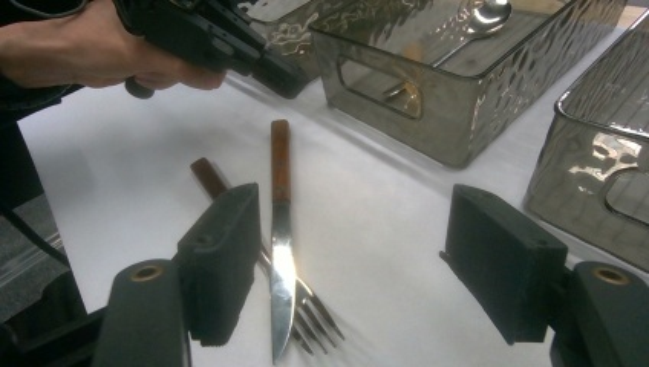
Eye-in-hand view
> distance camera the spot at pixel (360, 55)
The depth is 9.4 in.
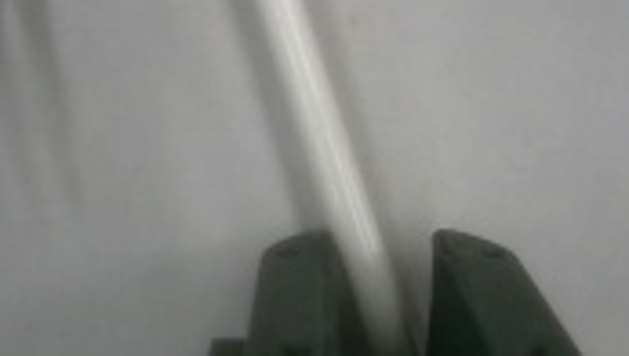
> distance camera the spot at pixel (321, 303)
The depth is 3.1 in.
